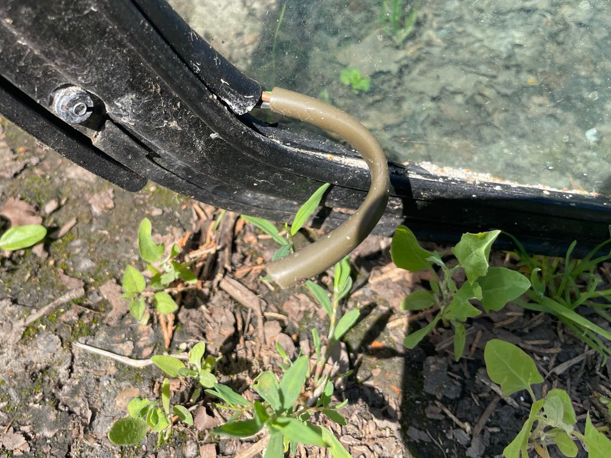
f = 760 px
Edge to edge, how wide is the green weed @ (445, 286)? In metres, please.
0.043 metres

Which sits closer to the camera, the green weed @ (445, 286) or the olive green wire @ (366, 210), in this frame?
the olive green wire

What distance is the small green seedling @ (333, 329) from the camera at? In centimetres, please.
25.6 centimetres

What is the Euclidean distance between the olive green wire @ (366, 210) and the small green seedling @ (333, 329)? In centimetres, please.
7.1 centimetres

